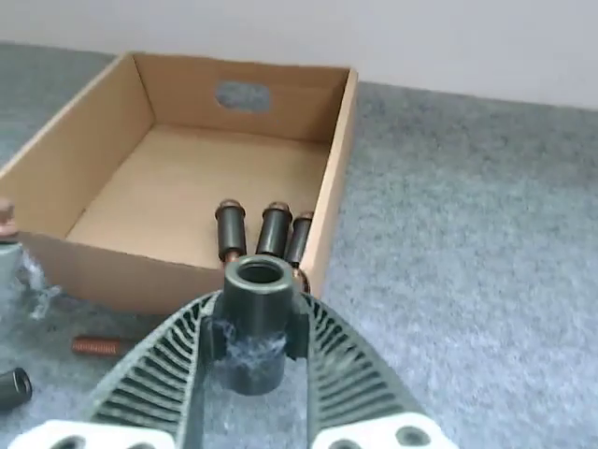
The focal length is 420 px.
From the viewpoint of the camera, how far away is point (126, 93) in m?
0.35

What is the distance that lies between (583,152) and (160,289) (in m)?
0.34

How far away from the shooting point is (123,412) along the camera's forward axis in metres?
0.08

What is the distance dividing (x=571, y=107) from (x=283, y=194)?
276mm

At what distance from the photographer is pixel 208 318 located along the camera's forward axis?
112 millimetres

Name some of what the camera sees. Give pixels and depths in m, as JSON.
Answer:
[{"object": "loose bolt", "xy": [98, 347], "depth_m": 0.239}, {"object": "dark sleeve", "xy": [257, 310], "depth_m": 0.105}, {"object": "box", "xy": [332, 179], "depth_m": 0.231}, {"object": "loose sleeve", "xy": [14, 385], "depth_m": 0.213}]

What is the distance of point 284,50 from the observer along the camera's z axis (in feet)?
1.39

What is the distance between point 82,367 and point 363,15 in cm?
34.9

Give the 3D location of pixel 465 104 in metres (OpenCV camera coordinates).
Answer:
(0.148, -0.111, 0.394)

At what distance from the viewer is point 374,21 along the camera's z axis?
0.38 metres

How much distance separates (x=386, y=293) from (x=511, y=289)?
0.08 m

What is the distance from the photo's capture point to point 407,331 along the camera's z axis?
244 mm

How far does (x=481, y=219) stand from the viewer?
298 mm

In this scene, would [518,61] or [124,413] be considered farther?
[518,61]

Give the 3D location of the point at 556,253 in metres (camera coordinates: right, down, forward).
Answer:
(0.163, 0.019, 0.276)

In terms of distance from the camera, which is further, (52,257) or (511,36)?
(511,36)

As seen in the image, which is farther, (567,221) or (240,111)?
(240,111)

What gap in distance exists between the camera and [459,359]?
232 millimetres
